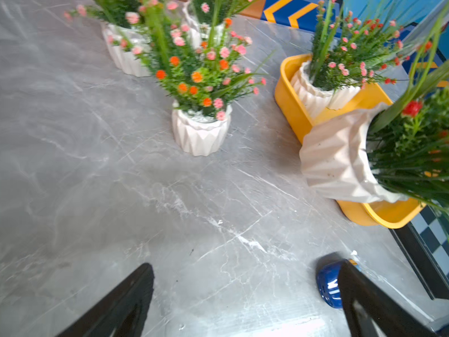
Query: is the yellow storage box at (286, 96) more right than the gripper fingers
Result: Yes
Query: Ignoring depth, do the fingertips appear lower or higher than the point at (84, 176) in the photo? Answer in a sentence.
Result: The fingertips are lower in the photo.
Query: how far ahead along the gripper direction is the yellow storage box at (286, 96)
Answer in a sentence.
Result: The along-axis distance from the fingertips to the yellow storage box at (286, 96) works out to 33.1 centimeters.
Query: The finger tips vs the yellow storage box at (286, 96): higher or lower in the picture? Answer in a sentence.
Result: In the picture, the finger tips appear lower than the yellow storage box at (286, 96).
